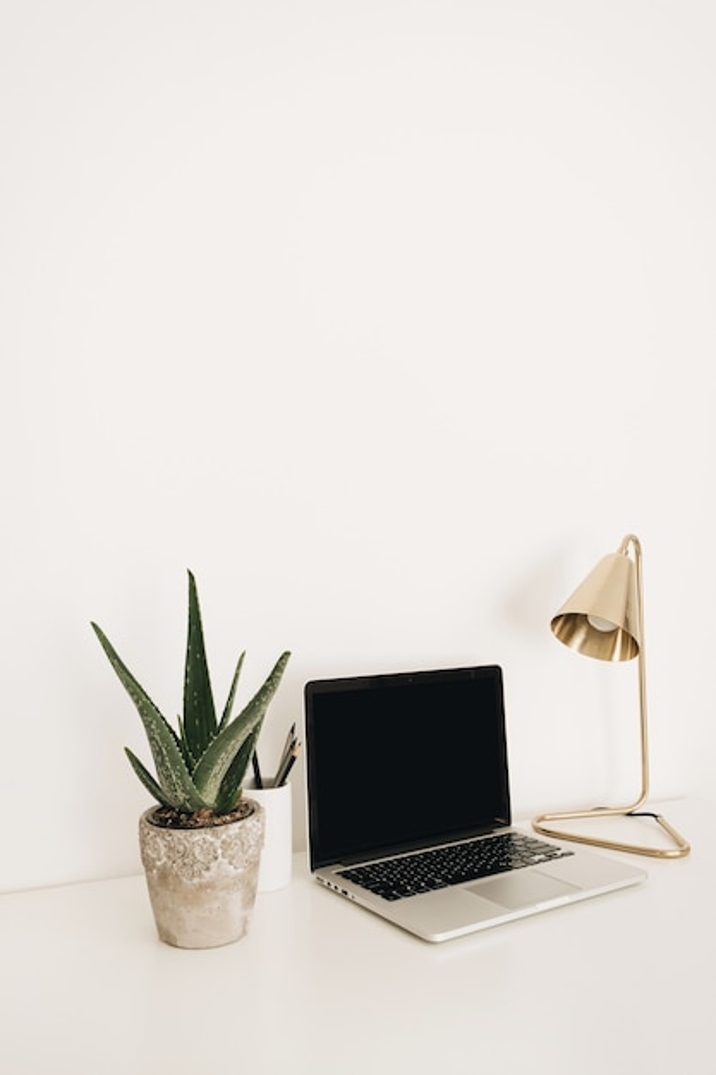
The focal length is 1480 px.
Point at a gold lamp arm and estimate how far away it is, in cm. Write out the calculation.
Location: (643, 734)
Edge pixels: (618, 850), (639, 541)
Size in pixels = √((639 − 618)² + (850 − 541)²) = 310 px
Actual size ≈ 33.9 cm
Distance = focal length × actual size ÷ size in pixels = 1480 × 33.9 ÷ 310 = 161.8 cm
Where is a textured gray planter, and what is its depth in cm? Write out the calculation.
Location: (203, 878)
Edge pixels: (181, 947), (249, 801)
Size in pixels = √((249 − 181)² + (947 − 801)²) = 161 px
Actual size ≈ 14.7 cm
Distance = focal length × actual size ÷ size in pixels = 1480 × 14.7 ÷ 161 = 135.1 cm
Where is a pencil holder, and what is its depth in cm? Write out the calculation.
Location: (273, 833)
Edge pixels: (270, 780), (277, 888)
Size in pixels = √((277 − 270)² + (888 − 780)²) = 108 px
Actual size ≈ 11.0 cm
Distance = focal length × actual size ÷ size in pixels = 1480 × 11.0 ÷ 108 = 150.7 cm
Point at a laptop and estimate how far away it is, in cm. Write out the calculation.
Location: (430, 806)
Edge pixels: (306, 686), (536, 912)
Size in pixels = √((536 − 306)² + (912 − 686)²) = 322 px
Actual size ≈ 33.9 cm
Distance = focal length × actual size ÷ size in pixels = 1480 × 33.9 ÷ 322 = 155.8 cm
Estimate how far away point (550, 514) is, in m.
1.790
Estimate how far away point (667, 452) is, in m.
1.888
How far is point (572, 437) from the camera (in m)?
1.807
